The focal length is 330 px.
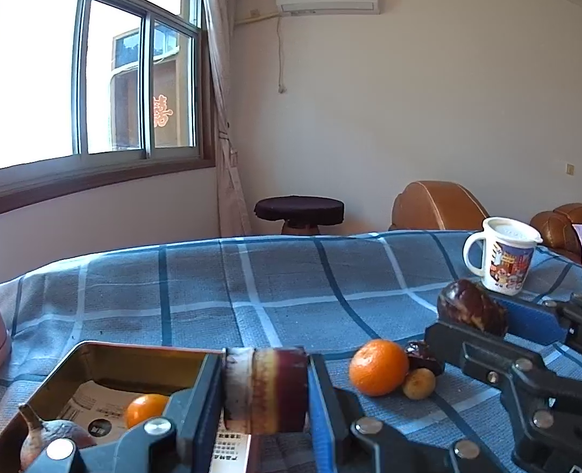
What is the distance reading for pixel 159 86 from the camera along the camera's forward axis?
1838 millimetres

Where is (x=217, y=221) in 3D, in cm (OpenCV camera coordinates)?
(-55.6, -12.0, 246.7)

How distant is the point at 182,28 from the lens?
183.2cm

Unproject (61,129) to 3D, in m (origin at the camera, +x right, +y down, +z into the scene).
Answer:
(-0.960, -0.497, 1.108)

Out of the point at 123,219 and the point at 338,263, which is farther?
the point at 123,219

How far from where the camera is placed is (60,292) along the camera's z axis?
32.4 cm

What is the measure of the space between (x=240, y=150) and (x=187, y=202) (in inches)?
30.05

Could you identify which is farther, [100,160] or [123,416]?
[100,160]

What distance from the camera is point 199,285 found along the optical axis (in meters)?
0.370

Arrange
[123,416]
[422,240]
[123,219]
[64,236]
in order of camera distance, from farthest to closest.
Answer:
1. [123,219]
2. [64,236]
3. [422,240]
4. [123,416]

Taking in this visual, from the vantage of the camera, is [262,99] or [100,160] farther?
[262,99]

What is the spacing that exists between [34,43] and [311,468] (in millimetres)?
1561

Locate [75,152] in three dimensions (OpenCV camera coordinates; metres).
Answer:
(-0.927, -0.405, 1.188)

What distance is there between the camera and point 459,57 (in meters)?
2.056

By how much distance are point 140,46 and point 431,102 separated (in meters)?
2.012

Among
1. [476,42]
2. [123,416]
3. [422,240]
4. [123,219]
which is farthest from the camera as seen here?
[476,42]

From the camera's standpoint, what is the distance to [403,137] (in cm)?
232.4

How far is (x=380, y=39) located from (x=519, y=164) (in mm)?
1441

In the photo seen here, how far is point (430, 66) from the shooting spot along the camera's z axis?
2.132m

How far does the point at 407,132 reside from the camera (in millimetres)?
2304

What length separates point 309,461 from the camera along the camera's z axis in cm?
16.9

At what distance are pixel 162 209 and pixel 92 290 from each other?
153.7cm

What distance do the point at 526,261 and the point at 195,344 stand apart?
1.516ft
